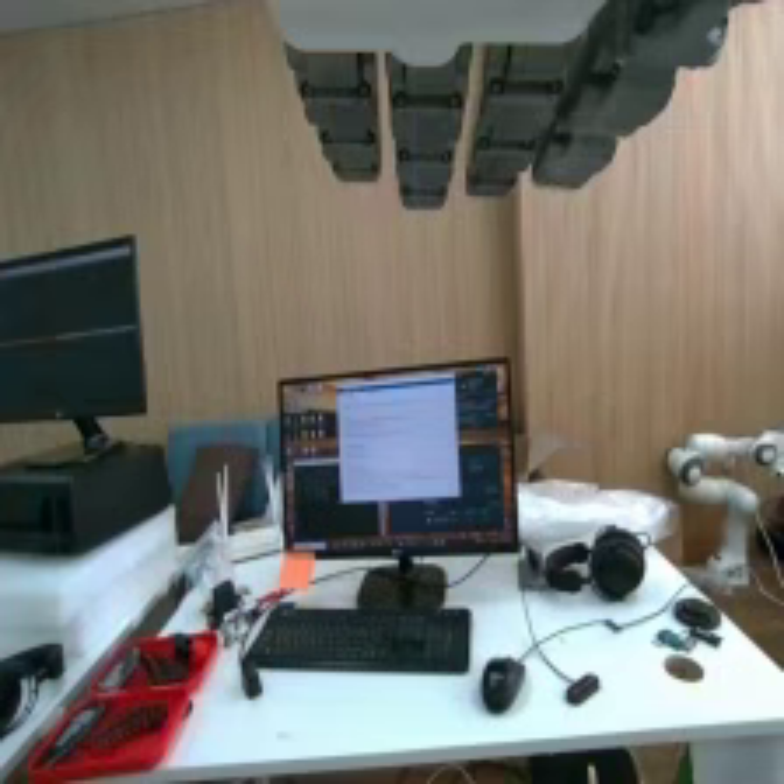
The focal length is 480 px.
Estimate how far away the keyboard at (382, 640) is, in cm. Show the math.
Real span ~ 42.8 cm
Edge pixels: (257, 638), (467, 642)
Apparent span = sqrt((467 - 257)**2 + (642 - 638)**2) = 210 px
Distance = focal length * real span / apparent span = 480 * 42.8 / 210 = 97.8 cm
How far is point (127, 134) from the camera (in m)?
2.369
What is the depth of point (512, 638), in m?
0.917
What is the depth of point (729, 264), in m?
2.394
